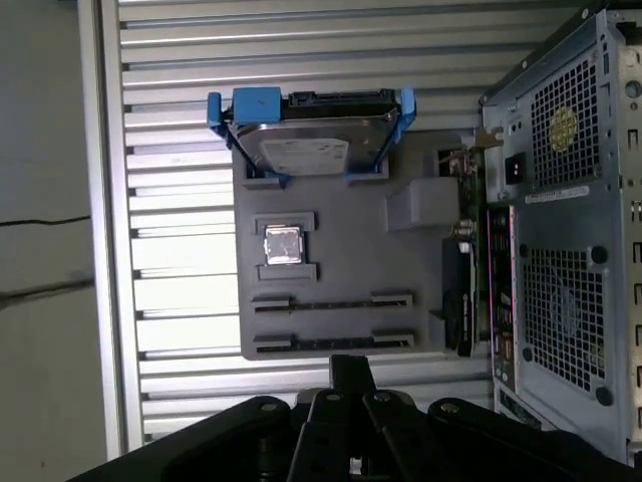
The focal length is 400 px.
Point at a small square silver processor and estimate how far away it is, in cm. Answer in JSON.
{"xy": [284, 241], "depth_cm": 35.8}
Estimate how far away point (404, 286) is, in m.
0.371
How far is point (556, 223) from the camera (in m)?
0.266
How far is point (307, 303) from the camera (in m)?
0.370
